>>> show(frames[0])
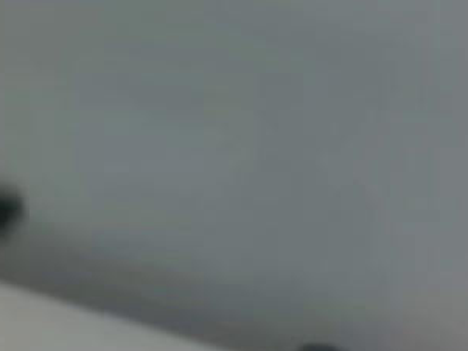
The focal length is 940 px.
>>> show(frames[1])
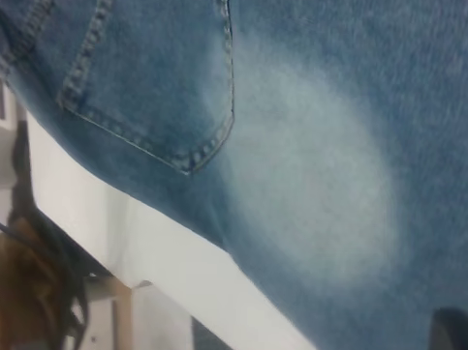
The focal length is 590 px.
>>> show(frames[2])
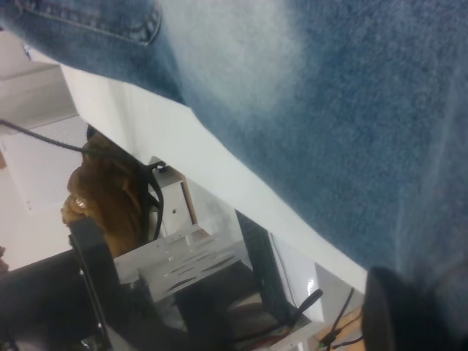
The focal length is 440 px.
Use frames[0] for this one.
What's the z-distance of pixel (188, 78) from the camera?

0.805 meters

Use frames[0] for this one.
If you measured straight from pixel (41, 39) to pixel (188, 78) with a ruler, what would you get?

0.144 meters

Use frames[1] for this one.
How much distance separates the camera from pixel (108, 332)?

4.405 meters

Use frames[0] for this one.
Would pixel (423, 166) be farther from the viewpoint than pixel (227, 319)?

No

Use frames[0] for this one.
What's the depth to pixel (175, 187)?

0.885 meters

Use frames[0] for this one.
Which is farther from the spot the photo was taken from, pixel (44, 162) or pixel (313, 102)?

Pixel (44, 162)

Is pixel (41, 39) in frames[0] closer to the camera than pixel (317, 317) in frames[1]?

No

